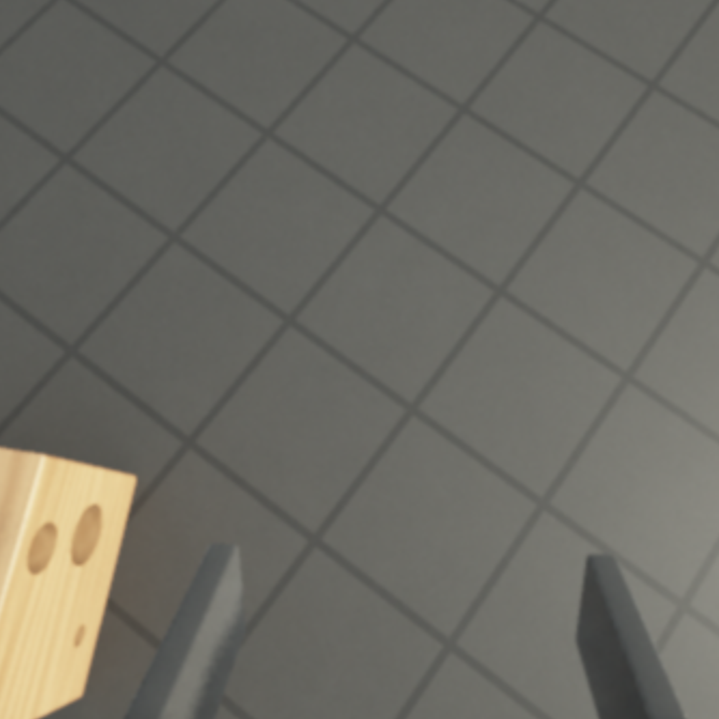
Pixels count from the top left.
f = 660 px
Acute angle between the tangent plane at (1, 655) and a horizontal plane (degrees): 90 degrees
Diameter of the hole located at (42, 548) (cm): 1.5 cm
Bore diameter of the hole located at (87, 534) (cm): 2.0 cm
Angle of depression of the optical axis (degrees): 75 degrees
